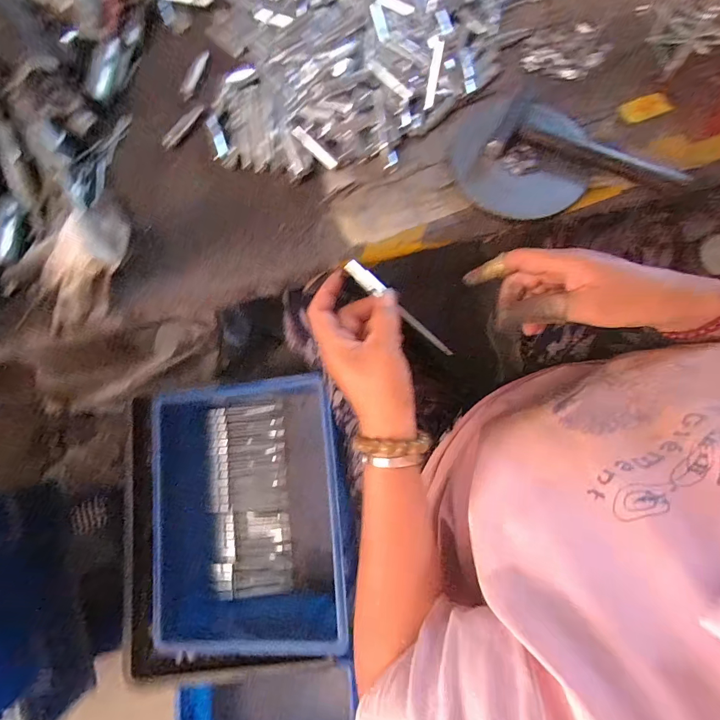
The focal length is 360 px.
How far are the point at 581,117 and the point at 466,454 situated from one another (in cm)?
36.2

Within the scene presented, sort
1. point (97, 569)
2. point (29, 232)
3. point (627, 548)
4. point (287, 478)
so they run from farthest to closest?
point (97, 569), point (287, 478), point (29, 232), point (627, 548)

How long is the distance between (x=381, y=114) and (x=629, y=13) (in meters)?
0.312

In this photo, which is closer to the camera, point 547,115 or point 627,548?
point 627,548

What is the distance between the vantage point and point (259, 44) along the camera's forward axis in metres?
0.368

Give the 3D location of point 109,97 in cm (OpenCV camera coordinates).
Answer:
(-25.6, -26.8, 37.0)

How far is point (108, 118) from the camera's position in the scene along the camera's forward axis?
0.367 metres

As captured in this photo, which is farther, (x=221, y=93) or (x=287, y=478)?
(x=287, y=478)

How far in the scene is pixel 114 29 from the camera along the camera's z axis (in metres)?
0.370

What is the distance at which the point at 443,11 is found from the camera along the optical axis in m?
0.361

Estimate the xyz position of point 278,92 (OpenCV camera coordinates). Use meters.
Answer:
(-0.079, -0.260, 0.351)

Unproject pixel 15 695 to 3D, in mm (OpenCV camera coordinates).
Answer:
(-490, 477, 515)

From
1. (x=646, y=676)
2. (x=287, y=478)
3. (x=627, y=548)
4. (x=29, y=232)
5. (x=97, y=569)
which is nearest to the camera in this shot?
(x=646, y=676)

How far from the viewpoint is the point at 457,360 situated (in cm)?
62.5

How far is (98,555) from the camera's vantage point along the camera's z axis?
0.741 meters

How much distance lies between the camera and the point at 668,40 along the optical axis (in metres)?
0.379

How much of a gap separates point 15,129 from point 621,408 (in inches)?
22.19

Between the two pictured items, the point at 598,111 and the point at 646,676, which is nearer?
the point at 646,676

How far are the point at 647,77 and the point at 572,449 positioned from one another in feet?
1.316

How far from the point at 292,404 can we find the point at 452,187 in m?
0.408

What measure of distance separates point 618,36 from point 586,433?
432mm

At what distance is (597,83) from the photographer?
373 mm

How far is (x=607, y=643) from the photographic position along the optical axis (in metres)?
0.151
